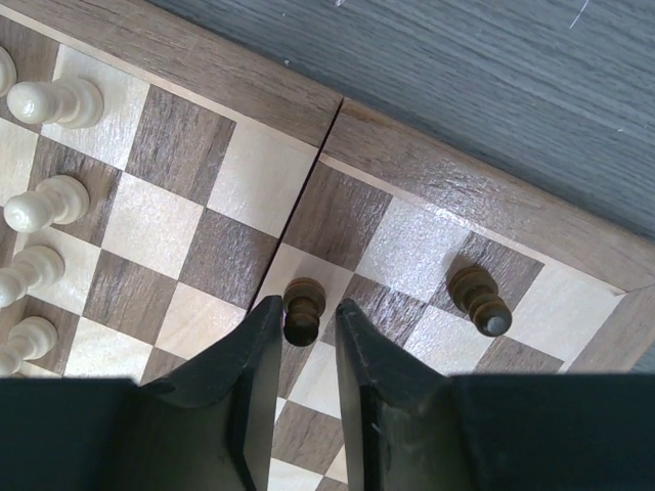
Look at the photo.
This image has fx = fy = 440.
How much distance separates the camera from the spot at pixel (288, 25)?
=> 15.5 cm.
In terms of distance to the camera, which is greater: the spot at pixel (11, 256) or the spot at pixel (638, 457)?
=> The spot at pixel (11, 256), by depth.
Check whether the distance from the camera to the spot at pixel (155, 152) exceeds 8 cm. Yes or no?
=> Yes
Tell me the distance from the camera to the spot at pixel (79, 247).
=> That's 15.7 cm.
